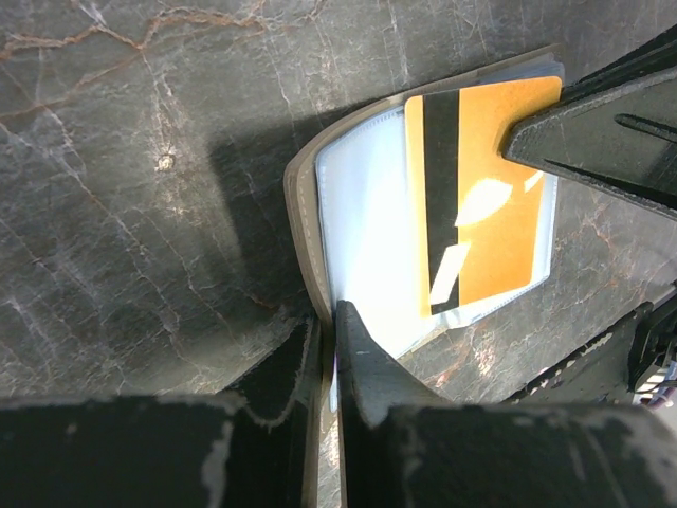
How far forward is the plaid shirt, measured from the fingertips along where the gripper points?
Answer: No plaid shirt visible
